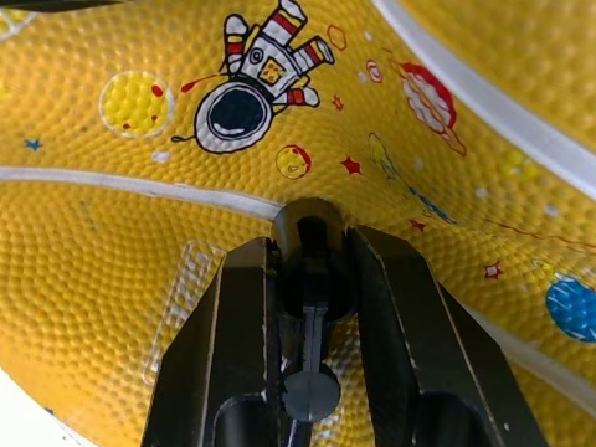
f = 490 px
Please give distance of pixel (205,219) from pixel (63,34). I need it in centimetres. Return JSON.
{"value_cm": 4.5}
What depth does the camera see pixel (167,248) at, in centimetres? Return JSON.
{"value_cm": 9.9}
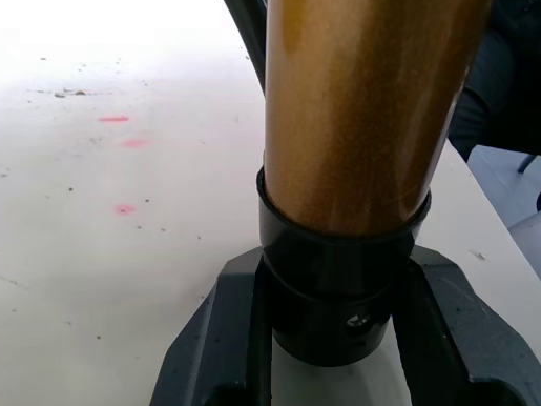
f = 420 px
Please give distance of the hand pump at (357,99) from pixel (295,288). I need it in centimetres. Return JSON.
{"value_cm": 3.8}
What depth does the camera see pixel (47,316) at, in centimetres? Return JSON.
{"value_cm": 10.2}
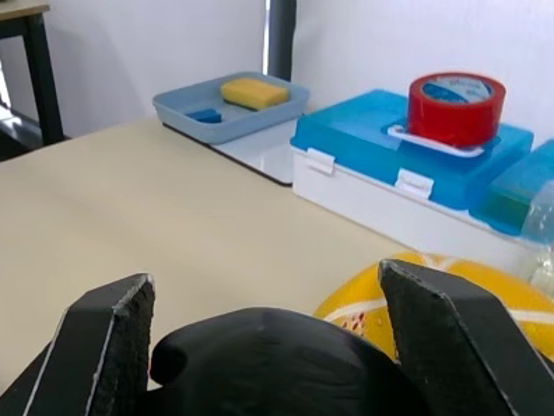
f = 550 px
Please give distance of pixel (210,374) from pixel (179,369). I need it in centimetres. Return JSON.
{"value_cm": 0.7}
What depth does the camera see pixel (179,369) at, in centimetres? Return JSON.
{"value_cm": 7.7}
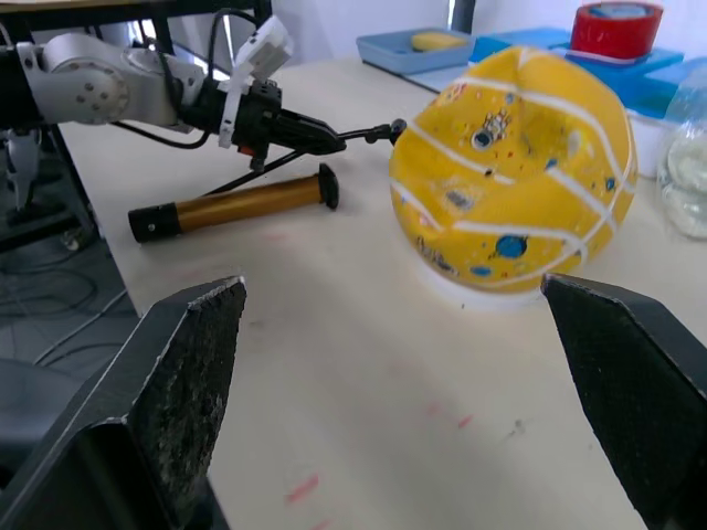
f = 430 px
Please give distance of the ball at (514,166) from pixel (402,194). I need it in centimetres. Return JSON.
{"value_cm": 8.2}
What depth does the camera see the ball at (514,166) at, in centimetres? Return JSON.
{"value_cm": 30.8}
